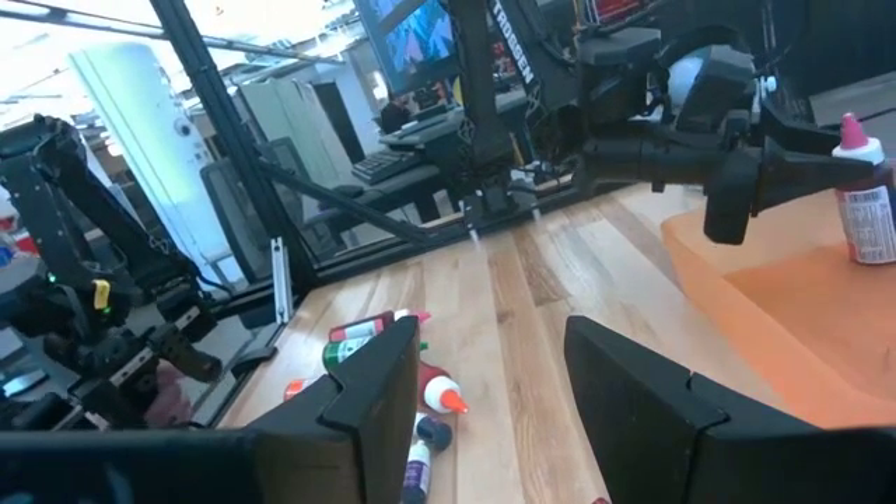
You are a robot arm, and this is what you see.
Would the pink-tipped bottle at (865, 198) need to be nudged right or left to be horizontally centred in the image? left
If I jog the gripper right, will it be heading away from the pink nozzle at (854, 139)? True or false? false
